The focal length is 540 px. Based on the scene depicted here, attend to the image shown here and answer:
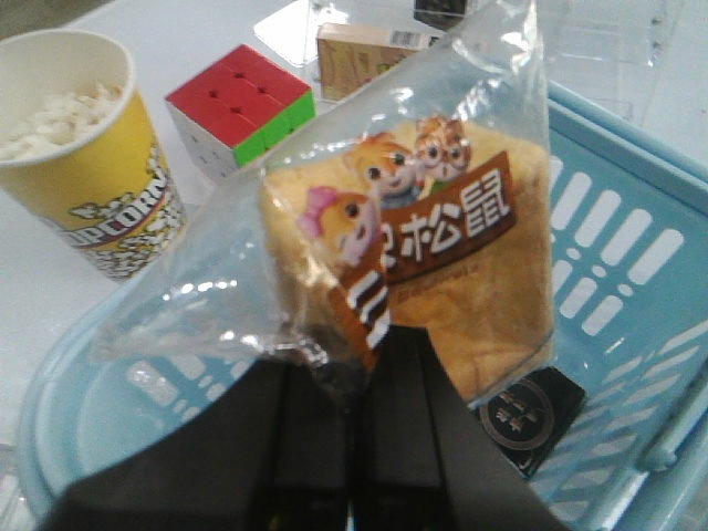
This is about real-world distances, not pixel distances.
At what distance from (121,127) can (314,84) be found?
263mm

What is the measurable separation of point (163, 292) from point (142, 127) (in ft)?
0.953

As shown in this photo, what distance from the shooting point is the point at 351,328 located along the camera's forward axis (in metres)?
0.098

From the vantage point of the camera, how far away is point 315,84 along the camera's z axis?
561mm

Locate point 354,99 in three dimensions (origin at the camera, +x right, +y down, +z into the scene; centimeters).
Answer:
(0.0, -3.2, 12.2)

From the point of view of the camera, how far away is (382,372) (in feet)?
0.311

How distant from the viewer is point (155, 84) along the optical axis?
592mm

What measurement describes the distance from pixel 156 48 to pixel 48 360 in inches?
19.08

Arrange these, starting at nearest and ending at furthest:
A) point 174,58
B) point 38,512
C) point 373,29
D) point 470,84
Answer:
1. point 470,84
2. point 38,512
3. point 373,29
4. point 174,58

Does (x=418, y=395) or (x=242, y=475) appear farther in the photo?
(x=418, y=395)

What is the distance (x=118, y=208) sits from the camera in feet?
1.253

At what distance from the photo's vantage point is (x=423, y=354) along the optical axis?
0.335ft

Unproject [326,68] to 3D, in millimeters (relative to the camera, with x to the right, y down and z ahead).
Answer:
(-26, -164, 515)

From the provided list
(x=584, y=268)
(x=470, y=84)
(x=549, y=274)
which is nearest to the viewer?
(x=470, y=84)

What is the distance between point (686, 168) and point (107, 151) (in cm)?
32.4

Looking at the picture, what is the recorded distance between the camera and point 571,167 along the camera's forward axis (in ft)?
1.028

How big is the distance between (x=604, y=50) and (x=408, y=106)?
1.833 ft

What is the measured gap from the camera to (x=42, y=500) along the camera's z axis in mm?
207

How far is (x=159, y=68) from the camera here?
0.606m

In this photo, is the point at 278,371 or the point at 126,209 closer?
the point at 278,371

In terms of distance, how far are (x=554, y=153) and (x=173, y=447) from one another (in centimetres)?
29.1

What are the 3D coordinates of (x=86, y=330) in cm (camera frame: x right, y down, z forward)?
(-11.8, 3.9, 24.1)
